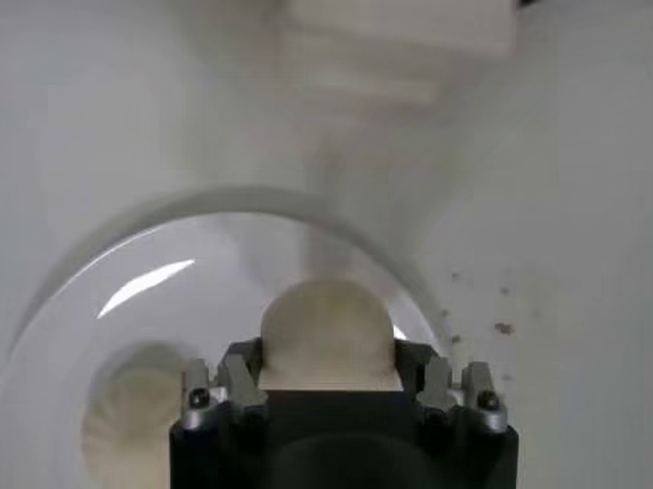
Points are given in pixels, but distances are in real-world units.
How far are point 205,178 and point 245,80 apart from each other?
0.084 meters

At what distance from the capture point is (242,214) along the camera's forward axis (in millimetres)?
307

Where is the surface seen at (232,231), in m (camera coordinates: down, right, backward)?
(-0.009, -0.068, -0.310)

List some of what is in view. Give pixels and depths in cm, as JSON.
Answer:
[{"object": "baozi", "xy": [326, 332], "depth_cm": 21.6}]

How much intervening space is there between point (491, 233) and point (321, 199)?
0.145 meters

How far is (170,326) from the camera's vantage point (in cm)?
31.4

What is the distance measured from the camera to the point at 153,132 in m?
0.325

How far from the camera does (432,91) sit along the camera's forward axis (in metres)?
0.364

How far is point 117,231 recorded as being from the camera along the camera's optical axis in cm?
31.7

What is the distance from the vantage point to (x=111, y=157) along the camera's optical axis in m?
0.319

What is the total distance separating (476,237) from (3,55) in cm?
39.2

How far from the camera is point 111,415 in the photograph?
29.0 cm

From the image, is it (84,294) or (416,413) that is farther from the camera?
(84,294)

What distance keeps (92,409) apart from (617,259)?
0.437 m

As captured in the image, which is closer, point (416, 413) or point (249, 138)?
point (416, 413)

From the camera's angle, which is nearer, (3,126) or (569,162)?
(3,126)

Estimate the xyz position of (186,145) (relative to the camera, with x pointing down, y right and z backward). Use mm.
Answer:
(-76, -107, -329)

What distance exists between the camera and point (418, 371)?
193 mm
